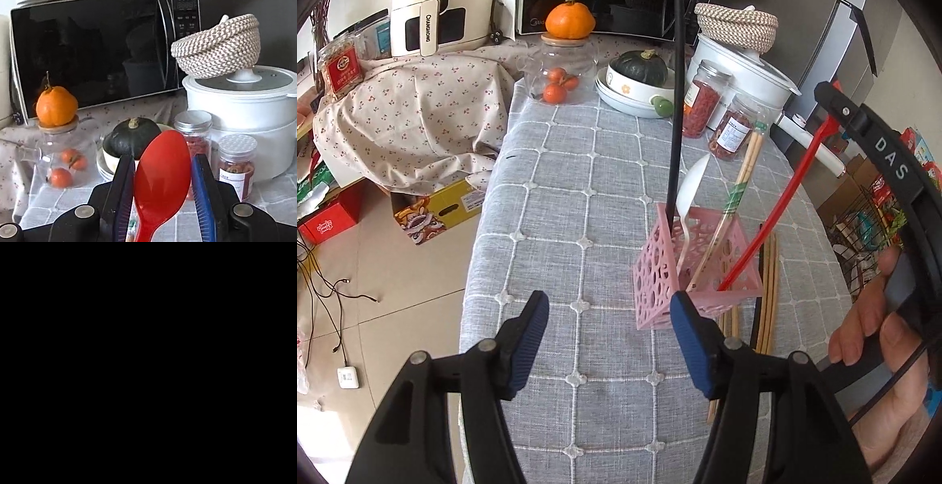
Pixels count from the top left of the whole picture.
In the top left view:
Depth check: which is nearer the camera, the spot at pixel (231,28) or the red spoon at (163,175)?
red spoon at (163,175)
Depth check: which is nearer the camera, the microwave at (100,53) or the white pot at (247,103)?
white pot
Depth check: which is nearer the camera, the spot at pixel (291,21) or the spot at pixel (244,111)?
spot at pixel (244,111)
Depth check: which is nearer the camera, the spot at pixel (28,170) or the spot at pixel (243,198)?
spot at pixel (243,198)
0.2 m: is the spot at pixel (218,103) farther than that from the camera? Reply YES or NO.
YES
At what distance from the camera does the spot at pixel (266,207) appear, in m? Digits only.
0.375
